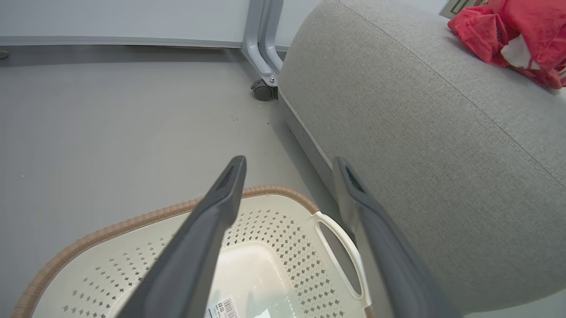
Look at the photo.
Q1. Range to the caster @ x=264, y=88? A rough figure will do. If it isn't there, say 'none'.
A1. 62 cm

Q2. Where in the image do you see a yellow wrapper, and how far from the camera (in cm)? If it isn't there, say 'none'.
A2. none

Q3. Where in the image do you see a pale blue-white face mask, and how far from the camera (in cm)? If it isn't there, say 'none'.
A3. none

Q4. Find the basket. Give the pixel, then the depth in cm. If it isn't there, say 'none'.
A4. x=133, y=221, 21 cm

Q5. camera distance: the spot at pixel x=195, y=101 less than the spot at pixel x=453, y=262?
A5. nope

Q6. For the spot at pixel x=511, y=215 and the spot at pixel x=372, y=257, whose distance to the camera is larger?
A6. the spot at pixel x=511, y=215

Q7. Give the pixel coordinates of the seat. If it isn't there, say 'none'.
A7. x=420, y=132

